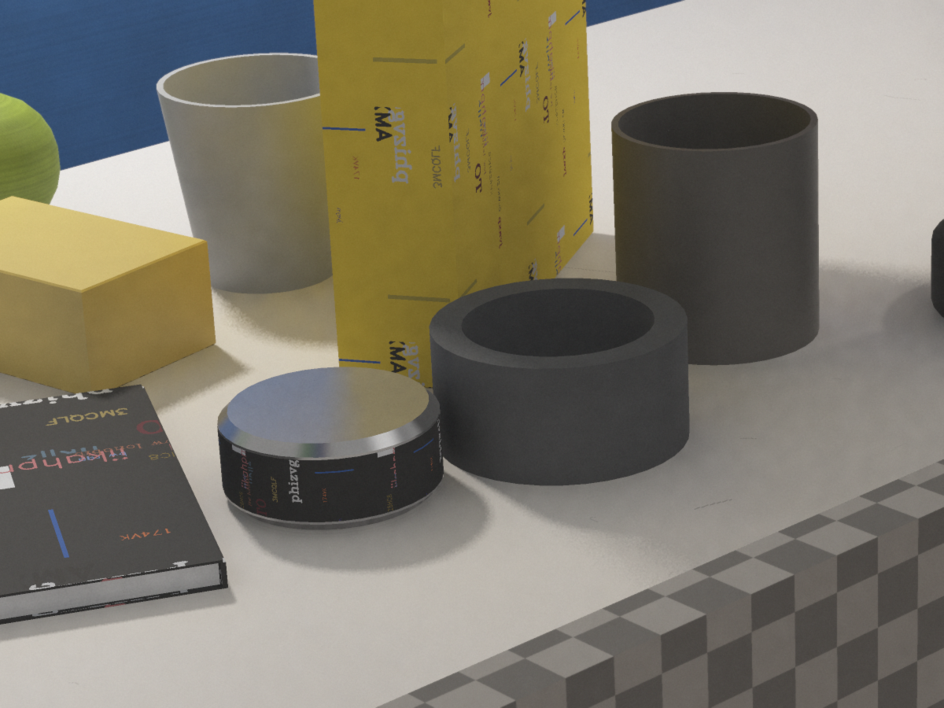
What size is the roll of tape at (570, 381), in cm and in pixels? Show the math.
True size ≈ 9.9 cm
Edge pixels: (432, 385), (688, 378)
Size in pixels = √((688 − 432)² + (385 − 378)²) = 256 px
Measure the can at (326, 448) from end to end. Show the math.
True size ≈ 8.4 cm
Edge pixels: (219, 455), (442, 441)
Size in pixels = √((442 − 219)² + (455 − 441)²) = 223 px
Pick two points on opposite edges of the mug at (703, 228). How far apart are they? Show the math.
True size ≈ 8.6 cm
Edge pixels: (614, 229), (818, 227)
Size in pixels = √((818 − 614)² + (229 − 227)²) = 204 px
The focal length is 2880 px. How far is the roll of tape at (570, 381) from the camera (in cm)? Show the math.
Distance = focal length × true size ÷ size in pixels = 2880 × 9.9 ÷ 256 = 111.4 cm
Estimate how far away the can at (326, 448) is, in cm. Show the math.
Distance = focal length × true size ÷ size in pixels = 2880 × 8.4 ÷ 223 = 108.5 cm
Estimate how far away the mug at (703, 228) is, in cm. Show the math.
Distance = focal length × true size ÷ size in pixels = 2880 × 8.6 ÷ 204 = 121.4 cm
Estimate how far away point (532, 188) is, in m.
1.274
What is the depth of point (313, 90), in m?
1.351
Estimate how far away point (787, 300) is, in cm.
120.9
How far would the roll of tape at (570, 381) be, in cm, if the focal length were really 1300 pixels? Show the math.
Distance = focal length × true size ÷ size in pixels = 1300 × 9.9 ÷ 256 = 50.3 cm
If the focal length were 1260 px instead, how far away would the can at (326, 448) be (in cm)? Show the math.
Distance = focal length × true size ÷ size in pixels = 1260 × 8.4 ÷ 223 = 47.5 cm
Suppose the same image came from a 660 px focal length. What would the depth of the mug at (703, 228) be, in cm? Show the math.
Distance = focal length × true size ÷ size in pixels = 660 × 8.6 ÷ 204 = 27.8 cm
